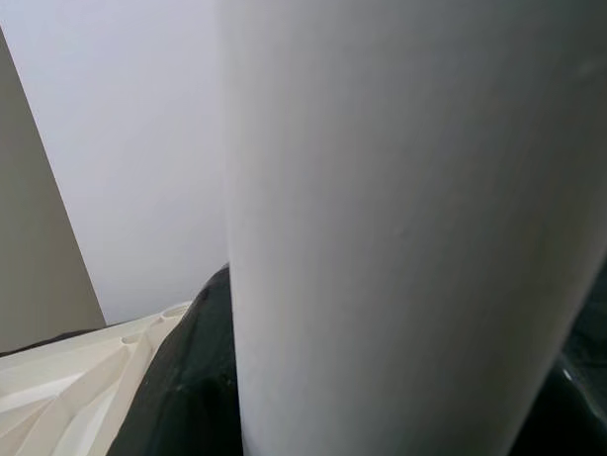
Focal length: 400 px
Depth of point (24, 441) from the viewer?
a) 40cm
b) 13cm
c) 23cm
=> a
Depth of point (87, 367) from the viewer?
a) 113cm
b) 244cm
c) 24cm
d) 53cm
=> d
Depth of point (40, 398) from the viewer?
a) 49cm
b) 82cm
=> a
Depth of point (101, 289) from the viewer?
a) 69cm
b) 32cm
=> a
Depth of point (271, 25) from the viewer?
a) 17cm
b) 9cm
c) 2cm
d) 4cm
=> d
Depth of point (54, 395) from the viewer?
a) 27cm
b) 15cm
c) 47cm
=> c
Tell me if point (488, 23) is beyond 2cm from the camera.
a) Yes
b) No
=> a
